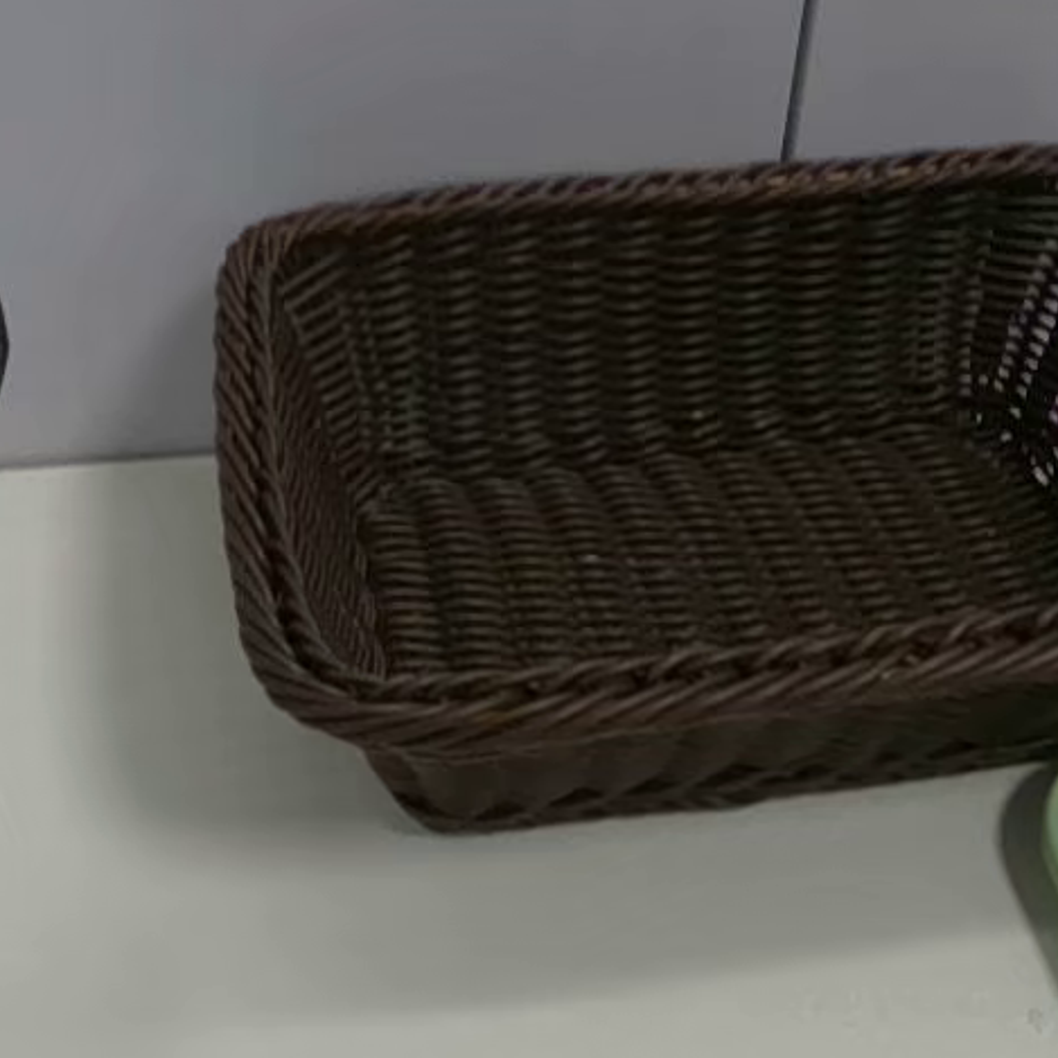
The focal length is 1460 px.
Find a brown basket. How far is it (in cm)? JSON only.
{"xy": [693, 544], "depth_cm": 47.1}
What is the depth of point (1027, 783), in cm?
40.8
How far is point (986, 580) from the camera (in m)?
0.455
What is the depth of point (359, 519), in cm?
47.9
